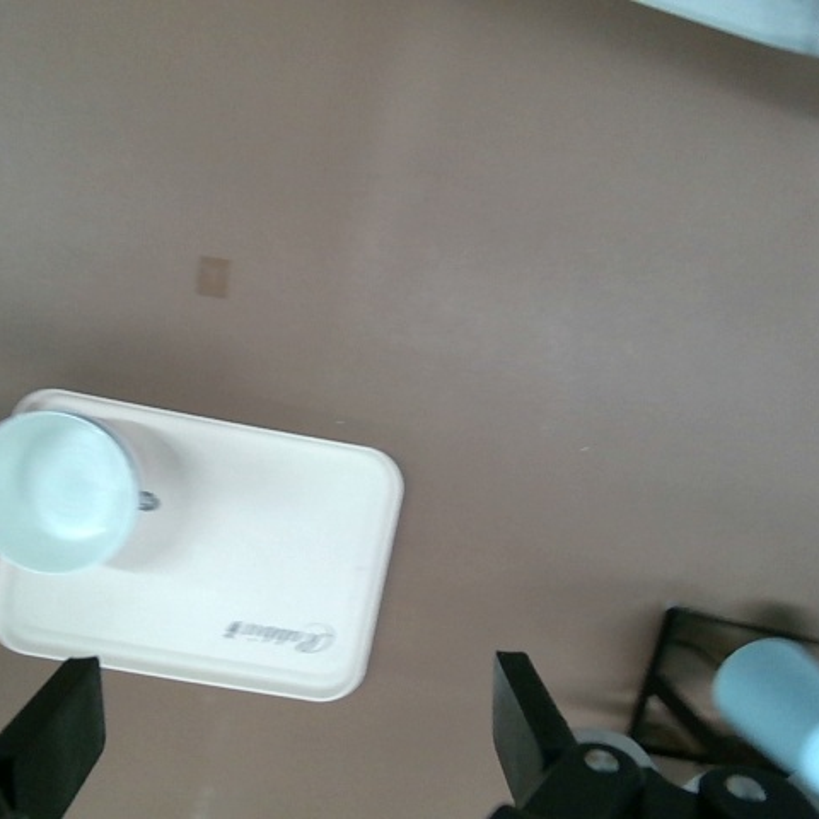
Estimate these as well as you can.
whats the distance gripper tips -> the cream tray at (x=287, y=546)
About 377 millimeters.
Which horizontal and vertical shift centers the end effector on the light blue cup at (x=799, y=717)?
Move 305 millimeters right and 154 millimeters down.
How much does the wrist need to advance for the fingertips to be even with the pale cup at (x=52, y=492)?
The pale cup at (x=52, y=492) is 341 millimeters ahead.
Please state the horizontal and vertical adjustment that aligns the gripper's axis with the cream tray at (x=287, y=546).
Move 36 millimeters left and 76 millimeters down.
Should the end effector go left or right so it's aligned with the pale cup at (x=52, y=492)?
Left.
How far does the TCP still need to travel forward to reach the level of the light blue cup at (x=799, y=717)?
Around 247 millimeters forward.
